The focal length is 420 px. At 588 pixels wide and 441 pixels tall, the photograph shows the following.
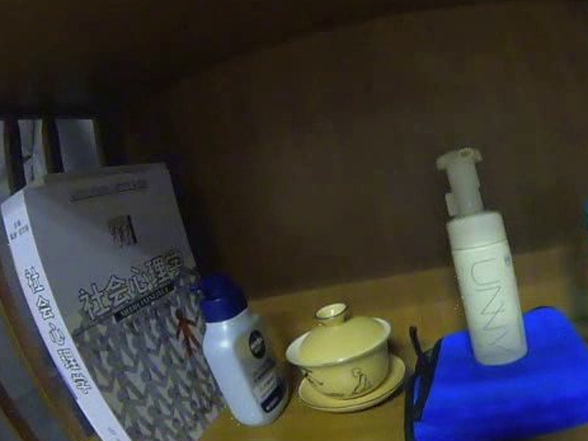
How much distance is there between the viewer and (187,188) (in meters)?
0.419

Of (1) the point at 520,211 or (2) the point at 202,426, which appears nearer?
(2) the point at 202,426

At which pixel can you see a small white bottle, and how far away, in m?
[243,356], 0.276 m

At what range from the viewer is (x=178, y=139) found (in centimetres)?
41.7

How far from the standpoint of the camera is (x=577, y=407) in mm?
175

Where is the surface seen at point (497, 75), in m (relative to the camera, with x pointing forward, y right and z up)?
(0.315, 0.165, 0.155)

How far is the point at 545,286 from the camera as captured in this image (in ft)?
1.053

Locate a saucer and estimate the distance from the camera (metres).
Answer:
(356, 403), 0.259 metres

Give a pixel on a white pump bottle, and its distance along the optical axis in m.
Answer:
(485, 280), 0.260 m

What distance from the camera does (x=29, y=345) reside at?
27.3 cm

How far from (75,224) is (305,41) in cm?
26.8

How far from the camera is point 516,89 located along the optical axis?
0.311 m

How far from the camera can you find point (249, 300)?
0.412 meters

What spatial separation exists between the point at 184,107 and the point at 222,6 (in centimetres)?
15.3

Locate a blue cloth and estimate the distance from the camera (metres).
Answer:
(514, 388), 0.212 metres

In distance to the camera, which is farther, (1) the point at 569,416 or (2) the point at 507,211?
(2) the point at 507,211

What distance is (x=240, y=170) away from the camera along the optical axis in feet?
1.309

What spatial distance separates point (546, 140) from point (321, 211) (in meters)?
0.214

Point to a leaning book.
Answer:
(114, 312)

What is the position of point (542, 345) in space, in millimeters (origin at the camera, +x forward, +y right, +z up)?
(256, 184, -102)

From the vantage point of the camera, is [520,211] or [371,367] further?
[520,211]

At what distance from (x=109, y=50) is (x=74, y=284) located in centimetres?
20.8
